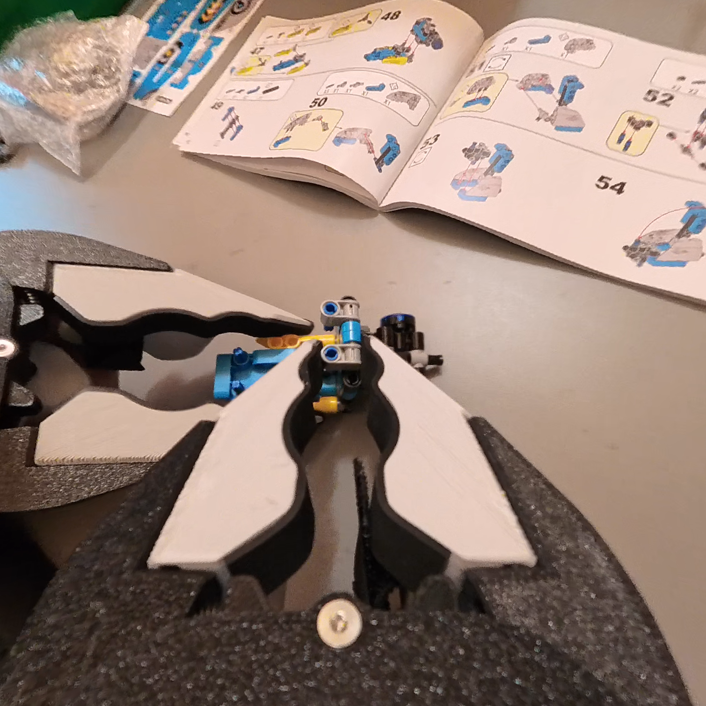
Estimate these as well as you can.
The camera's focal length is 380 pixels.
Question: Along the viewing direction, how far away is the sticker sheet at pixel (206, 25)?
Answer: Maybe 34.5 centimeters.

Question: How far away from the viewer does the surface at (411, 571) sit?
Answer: Somewhere near 6.8 centimeters.

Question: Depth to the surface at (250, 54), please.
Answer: The camera is 30.5 centimeters from the surface at (250, 54).

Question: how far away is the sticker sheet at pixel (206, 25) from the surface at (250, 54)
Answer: Approximately 8.3 centimeters.

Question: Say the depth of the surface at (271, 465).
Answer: Around 7.9 centimeters.

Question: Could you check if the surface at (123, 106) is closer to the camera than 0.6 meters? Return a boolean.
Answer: True

